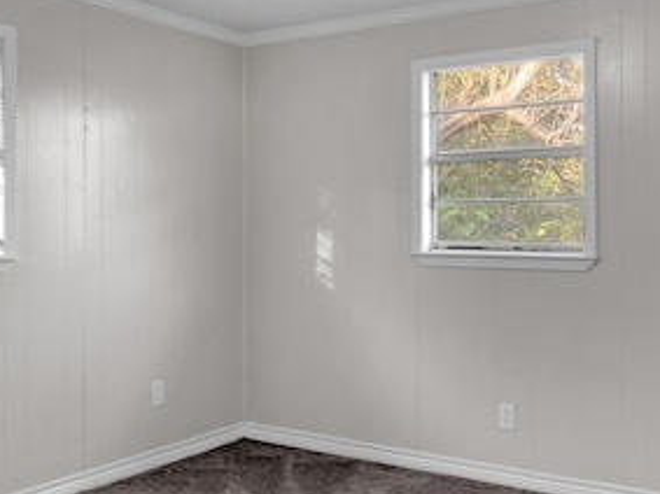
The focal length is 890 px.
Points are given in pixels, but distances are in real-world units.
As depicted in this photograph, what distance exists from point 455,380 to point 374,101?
1.51 meters

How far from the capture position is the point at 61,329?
4.04 m

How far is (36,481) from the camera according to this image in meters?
3.93

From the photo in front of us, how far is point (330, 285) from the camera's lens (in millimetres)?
4833

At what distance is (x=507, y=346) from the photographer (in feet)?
14.0

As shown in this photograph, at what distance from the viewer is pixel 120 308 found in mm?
4353

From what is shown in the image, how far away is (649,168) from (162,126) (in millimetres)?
2380

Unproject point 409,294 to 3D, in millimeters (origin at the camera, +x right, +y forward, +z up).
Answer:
(407, 4569, -247)

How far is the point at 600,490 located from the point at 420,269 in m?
1.34

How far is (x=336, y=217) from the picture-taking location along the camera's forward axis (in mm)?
4806

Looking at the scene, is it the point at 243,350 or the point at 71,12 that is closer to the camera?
the point at 71,12

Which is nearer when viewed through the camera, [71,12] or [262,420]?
[71,12]

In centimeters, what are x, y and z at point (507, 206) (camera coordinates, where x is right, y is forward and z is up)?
(86, 433, 20)

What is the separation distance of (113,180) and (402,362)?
5.67 ft

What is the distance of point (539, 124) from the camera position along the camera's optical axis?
4.22 metres

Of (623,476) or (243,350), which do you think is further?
(243,350)

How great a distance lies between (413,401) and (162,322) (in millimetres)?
1366

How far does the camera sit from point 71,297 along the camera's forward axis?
408cm

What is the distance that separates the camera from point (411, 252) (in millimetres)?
4542

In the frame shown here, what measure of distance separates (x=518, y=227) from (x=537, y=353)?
608mm

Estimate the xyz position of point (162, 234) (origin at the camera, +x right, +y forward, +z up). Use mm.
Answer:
(-873, 4589, 66)
